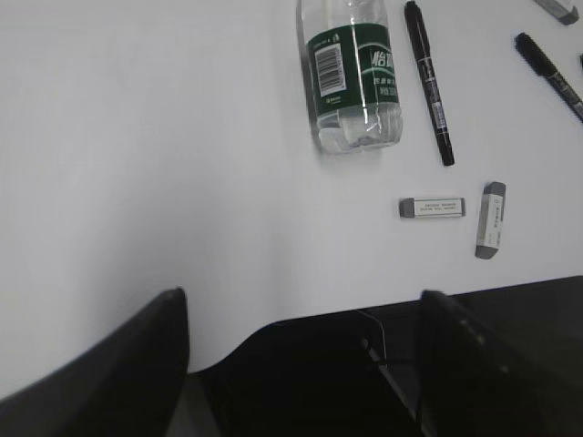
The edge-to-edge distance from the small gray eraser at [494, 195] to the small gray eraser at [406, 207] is 69 millimeters.
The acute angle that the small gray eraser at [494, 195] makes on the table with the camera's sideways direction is 80 degrees.
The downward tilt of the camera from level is 70 degrees.
